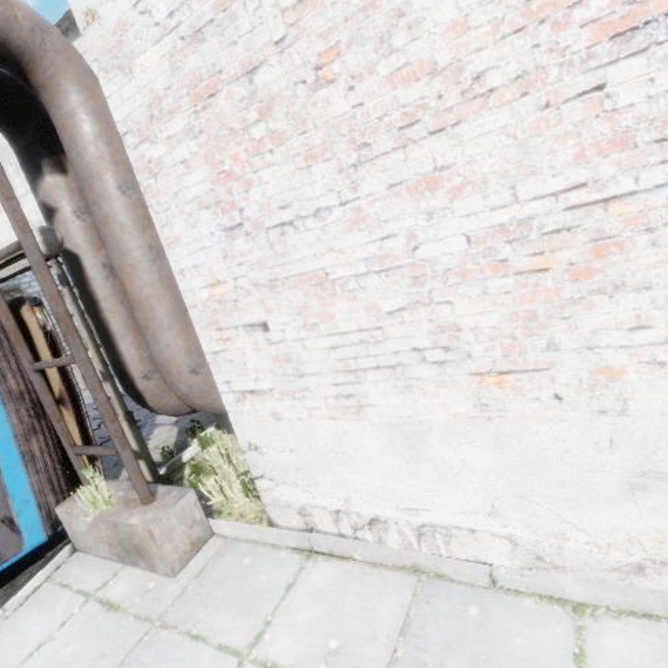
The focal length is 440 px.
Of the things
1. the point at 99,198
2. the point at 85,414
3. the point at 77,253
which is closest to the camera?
the point at 99,198

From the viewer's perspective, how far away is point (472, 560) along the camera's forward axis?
335 cm

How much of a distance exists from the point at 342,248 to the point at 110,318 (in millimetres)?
3312

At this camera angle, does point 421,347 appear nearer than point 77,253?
Yes

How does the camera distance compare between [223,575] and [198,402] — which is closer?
[223,575]

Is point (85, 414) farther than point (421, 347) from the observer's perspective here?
Yes

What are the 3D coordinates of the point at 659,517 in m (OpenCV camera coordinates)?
(1.83, 1.05, 2.66)

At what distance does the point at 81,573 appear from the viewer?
4.36m

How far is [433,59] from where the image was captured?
232 cm

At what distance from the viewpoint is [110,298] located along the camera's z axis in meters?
4.84

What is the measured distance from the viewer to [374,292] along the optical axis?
291cm

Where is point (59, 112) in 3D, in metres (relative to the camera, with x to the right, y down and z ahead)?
(-2.58, -2.08, 3.97)

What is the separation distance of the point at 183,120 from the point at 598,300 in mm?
2842

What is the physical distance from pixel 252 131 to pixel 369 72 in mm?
839

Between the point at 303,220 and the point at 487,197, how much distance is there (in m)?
1.14

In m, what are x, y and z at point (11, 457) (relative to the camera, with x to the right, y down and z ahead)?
(-3.55, 1.36, 4.49)

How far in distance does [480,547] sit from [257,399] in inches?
80.4

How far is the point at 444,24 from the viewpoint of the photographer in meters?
2.25

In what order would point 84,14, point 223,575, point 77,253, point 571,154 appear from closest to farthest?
point 571,154 → point 84,14 → point 223,575 → point 77,253

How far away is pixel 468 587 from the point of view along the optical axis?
314 centimetres

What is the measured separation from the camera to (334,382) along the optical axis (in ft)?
10.9

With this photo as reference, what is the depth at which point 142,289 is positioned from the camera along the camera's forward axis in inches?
173

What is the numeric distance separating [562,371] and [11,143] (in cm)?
550
